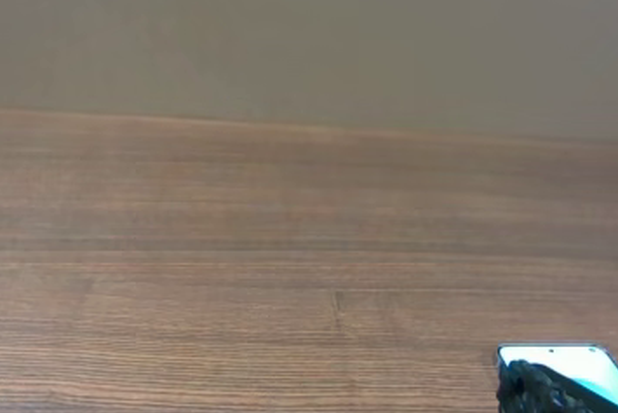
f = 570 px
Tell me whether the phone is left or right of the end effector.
Right, I think.
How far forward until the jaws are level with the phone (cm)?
Roughly 18.6 centimeters ahead of the tips.
